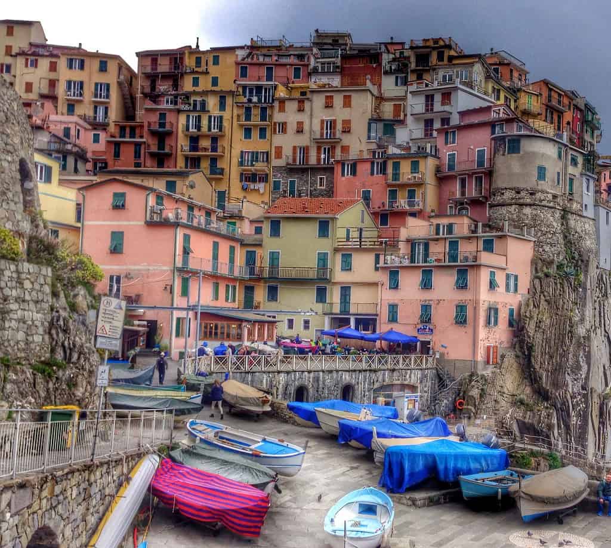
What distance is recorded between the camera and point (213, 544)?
20.8 metres

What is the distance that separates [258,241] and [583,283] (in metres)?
26.0

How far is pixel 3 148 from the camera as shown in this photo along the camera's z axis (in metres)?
22.9

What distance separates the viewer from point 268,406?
34250 mm

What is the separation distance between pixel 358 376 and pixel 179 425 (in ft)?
60.2

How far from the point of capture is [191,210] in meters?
54.6

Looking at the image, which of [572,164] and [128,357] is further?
[572,164]

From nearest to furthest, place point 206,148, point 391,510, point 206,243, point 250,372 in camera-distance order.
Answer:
1. point 391,510
2. point 250,372
3. point 206,243
4. point 206,148

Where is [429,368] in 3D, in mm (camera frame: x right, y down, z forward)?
(8020, 6058, 51000)

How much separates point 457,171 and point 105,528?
53581 millimetres

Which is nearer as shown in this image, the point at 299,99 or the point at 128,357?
the point at 128,357

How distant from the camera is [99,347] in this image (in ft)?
60.2

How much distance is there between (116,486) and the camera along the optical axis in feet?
65.5

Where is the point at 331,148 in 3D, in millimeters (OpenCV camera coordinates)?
(2514, -12107, 76625)

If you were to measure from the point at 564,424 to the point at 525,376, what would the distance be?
15.6ft

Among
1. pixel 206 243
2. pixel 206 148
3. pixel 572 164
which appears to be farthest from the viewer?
pixel 206 148

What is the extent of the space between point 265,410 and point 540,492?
13.5 metres

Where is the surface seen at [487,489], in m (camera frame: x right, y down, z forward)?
(5.86, 6.92, 25.44)

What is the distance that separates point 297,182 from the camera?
76.2m

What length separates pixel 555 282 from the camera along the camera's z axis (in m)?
58.9

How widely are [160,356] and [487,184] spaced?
36.0m

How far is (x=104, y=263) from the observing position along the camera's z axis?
48750 mm

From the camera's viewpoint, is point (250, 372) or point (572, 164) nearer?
point (250, 372)
